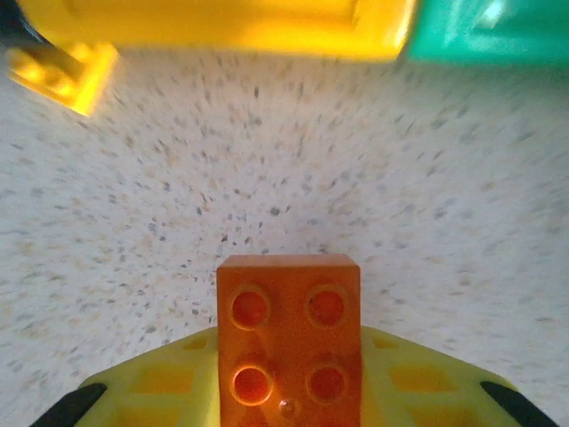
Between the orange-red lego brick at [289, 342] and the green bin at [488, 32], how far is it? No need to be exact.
10 centimeters
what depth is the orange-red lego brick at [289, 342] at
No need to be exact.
7 centimeters
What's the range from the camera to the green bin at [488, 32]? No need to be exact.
10 centimeters
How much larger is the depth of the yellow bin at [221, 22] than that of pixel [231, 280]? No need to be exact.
3 centimeters
